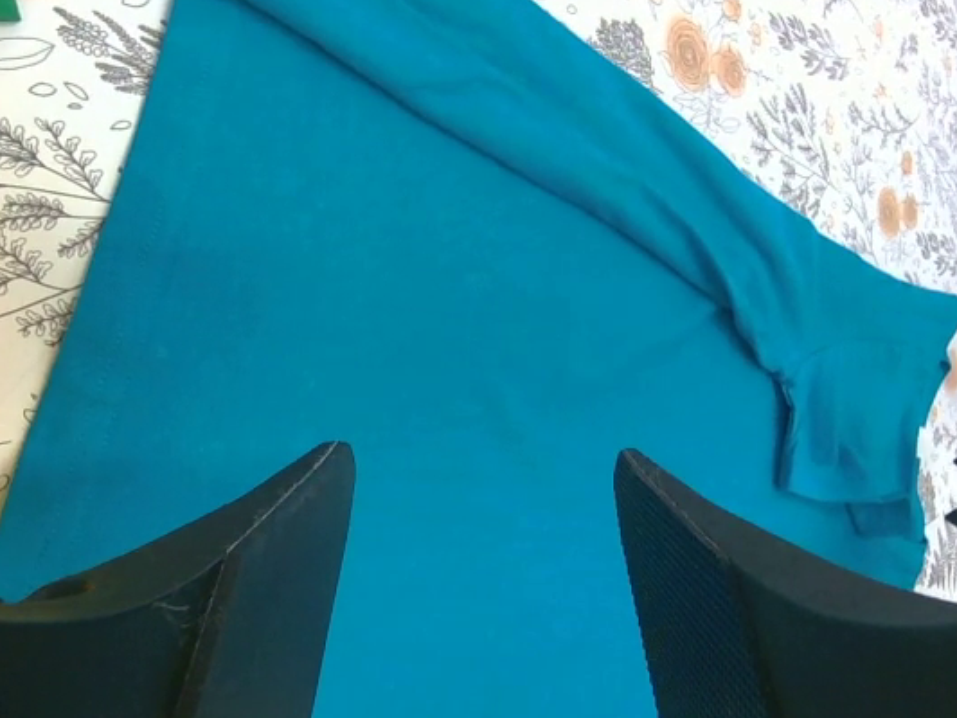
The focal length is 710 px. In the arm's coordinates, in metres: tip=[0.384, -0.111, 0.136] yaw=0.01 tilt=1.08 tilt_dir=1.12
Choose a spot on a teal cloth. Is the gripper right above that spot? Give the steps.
Teal cloth: at (412, 233)
Going straight down, the gripper lands at: (262, 436)
Error right in the image ~ 0.058 m
Error up in the image ~ 0.077 m
Image right, in the arm's axes = (cos(yaw), sin(yaw)) = (cos(0.01), sin(0.01)) = (1.000, 0.010)
Image up, in the arm's axes = (-sin(yaw), cos(yaw)) = (-0.010, 1.000)
Move = error right * image right + error up * image up = 0.058 * (1.000, 0.010) + 0.077 * (-0.010, 1.000) = (0.057, 0.078) m
Goal = tip + move = (0.384, -0.111) + (0.057, 0.078) = (0.441, -0.033) m
Length of the move = sqrt(0.057**2 + 0.078**2) = 0.097 m
Lined up (within 0.02 m)? 0.097 >= 0.02, so no
